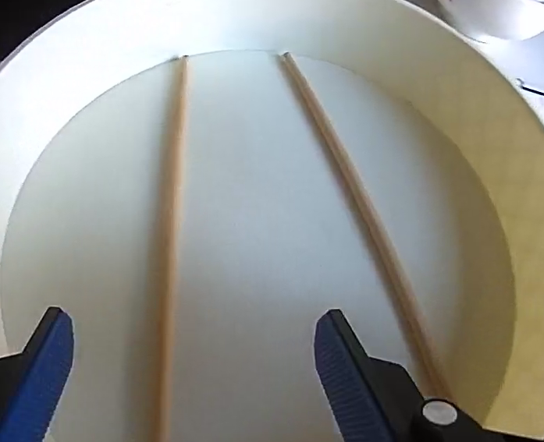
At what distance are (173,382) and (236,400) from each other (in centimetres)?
2.7

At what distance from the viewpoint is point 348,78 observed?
0.28 metres

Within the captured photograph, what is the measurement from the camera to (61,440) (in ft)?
0.54

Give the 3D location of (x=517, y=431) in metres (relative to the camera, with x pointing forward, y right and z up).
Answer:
(0.176, 0.111, -0.092)

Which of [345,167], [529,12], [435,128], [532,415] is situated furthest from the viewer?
[529,12]

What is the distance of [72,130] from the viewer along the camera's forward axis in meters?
0.23

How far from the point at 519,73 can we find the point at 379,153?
0.703 ft

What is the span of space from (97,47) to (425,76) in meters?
0.18

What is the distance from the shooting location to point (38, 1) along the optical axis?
311 mm

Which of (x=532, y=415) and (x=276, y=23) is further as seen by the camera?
(x=276, y=23)

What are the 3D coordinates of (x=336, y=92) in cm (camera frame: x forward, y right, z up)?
(27.2, 3.9, 7.4)

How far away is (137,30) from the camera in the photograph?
0.760ft

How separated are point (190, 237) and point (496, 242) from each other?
0.17 meters

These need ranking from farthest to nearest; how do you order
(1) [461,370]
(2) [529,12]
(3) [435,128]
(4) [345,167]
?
(2) [529,12] → (3) [435,128] → (4) [345,167] → (1) [461,370]

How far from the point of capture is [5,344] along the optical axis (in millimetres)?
176

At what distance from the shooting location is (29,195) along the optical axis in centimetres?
20.9

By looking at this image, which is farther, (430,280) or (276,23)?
(276,23)

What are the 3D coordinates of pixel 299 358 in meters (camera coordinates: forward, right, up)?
(0.199, 0.013, -0.059)

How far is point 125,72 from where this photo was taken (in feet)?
0.81

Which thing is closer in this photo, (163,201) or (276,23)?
(163,201)

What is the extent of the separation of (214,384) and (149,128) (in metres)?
0.13

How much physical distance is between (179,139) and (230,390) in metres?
0.13

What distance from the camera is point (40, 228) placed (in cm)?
20.4
